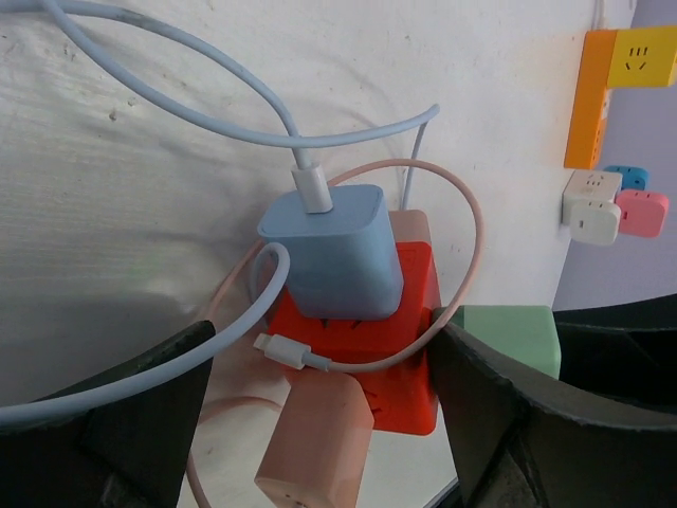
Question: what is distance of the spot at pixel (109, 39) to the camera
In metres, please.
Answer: About 0.113 m.

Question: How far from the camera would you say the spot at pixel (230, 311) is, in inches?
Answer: About 6.6 in.

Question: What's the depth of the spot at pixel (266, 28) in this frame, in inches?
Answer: About 5.9 in.

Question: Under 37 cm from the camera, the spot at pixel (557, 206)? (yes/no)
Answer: No.

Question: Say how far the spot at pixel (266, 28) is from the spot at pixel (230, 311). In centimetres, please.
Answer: About 10.9 cm.

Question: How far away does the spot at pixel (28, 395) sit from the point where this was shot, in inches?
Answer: About 4.7 in.

